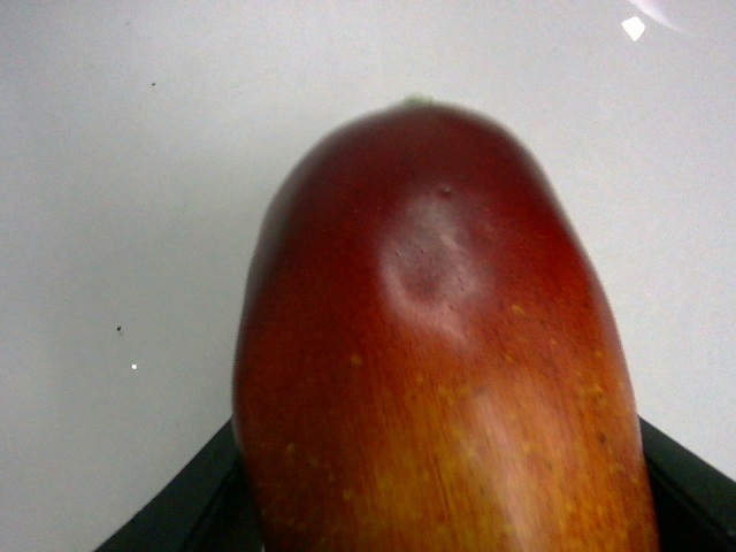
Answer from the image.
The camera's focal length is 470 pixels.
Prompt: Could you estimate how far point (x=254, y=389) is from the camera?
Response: 68 millimeters

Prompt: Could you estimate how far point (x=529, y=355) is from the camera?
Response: 62 millimeters

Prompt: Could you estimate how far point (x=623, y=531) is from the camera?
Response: 61 millimeters

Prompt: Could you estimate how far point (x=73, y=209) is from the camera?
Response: 126 millimeters

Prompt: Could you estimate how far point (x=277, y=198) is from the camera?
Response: 82 millimeters

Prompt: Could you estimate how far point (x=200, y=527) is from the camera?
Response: 62 millimeters

